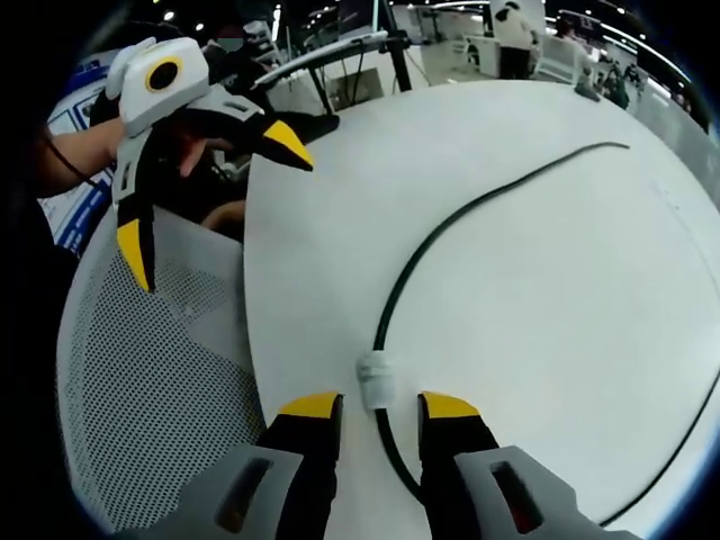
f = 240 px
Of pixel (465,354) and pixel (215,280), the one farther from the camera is pixel (215,280).
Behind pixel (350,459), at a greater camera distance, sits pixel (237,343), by 7.2 centimeters.
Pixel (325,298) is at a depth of 17.5 centimeters.
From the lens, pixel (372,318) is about 15.7 centimeters away.
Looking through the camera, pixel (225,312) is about 19.3 centimeters away.
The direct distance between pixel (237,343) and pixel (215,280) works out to 6.8 centimeters.
